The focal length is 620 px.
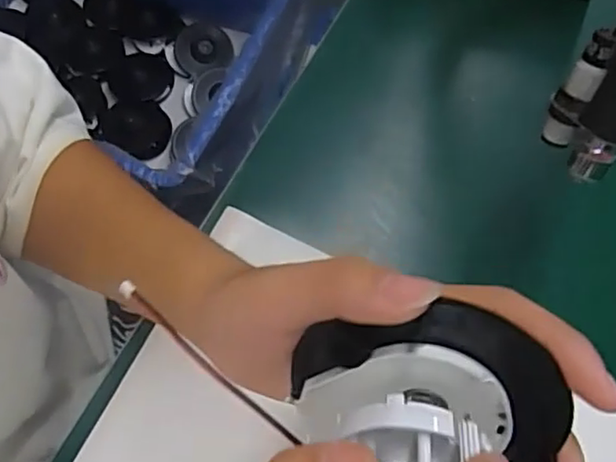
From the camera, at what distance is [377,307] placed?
19.8 centimetres

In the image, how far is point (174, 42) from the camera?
96.9 centimetres

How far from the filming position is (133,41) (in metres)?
0.965

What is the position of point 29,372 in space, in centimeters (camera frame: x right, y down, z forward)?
(-16.6, 8.2, 35.5)

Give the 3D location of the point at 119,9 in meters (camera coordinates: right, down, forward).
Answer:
(-0.319, -0.373, 0.983)

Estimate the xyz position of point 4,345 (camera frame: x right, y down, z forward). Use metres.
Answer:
(-0.164, 0.060, 0.320)

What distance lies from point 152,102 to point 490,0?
0.553 metres

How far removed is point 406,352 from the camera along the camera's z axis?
0.708 ft

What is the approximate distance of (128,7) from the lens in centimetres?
98.2

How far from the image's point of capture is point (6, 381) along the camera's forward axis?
12.86 inches

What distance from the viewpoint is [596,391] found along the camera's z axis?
208mm

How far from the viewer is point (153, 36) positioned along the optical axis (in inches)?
38.14

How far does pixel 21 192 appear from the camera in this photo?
35.8 centimetres
